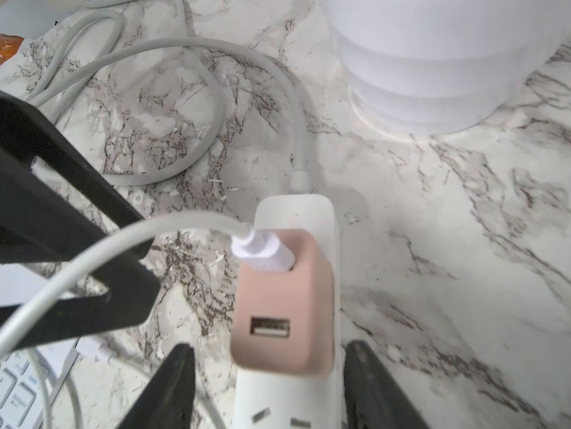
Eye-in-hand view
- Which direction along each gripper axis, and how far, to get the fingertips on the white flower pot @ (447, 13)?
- Move the gripper 2.4 inches right, 3.3 inches up and 2.3 inches forward.
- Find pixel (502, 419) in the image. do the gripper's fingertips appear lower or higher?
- The gripper's fingertips are higher in the image.
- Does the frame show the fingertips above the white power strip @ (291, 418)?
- Yes.
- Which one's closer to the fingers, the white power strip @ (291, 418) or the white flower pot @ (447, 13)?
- My pick is the white power strip.
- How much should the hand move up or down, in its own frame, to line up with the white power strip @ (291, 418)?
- Move 1.7 inches down.
